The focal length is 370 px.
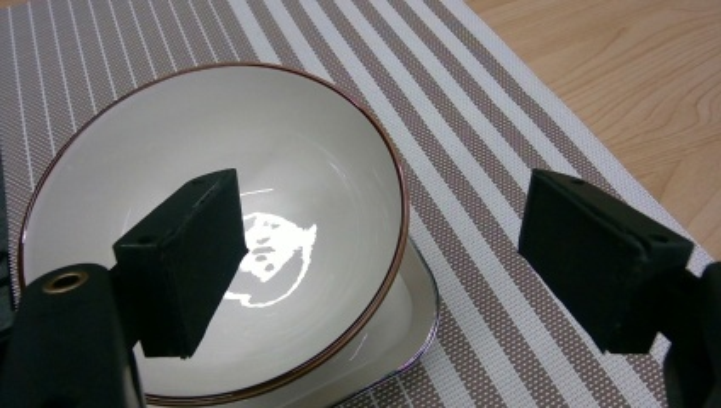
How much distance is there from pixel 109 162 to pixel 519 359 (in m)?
0.193

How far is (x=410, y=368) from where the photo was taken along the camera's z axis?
0.520ft

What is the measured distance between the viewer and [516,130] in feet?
0.705

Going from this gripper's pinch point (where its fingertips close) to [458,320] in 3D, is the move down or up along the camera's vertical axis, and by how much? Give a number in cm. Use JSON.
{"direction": "down", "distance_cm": 5.7}

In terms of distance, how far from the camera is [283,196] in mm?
184

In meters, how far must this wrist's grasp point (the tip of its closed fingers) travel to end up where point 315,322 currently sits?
0.077

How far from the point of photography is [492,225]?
7.40 inches

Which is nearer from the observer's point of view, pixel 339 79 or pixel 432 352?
pixel 432 352

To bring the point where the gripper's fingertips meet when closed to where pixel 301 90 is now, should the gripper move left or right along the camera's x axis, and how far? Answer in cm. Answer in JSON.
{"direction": "left", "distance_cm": 2.8}

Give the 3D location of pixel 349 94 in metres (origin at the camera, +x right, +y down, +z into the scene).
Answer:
(-0.007, -0.068, 0.228)

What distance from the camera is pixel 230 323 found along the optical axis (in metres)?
0.163

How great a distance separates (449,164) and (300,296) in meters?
0.107

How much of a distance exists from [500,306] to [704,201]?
130mm

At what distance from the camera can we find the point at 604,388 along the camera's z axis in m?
0.154

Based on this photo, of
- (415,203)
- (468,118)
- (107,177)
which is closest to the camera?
(107,177)

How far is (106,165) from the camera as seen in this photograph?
0.151 meters

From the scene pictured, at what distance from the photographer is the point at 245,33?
9.98 inches

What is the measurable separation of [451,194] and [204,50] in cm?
18.8

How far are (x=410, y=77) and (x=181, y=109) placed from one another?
139 millimetres

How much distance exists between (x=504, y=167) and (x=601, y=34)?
139 mm

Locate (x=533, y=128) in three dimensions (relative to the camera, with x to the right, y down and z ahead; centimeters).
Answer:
(10.1, -4.4, 21.5)

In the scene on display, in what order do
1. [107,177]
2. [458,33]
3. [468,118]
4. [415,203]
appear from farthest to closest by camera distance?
[458,33] → [468,118] → [415,203] → [107,177]

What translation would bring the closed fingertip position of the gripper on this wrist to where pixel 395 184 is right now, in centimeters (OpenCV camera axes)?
(0.7, -0.2, 1.7)

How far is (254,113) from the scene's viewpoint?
0.529 ft

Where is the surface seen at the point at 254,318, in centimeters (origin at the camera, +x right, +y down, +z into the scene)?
(-4.8, 5.1, 16.4)

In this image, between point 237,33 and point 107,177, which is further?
point 237,33

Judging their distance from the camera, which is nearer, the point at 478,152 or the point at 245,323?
the point at 245,323
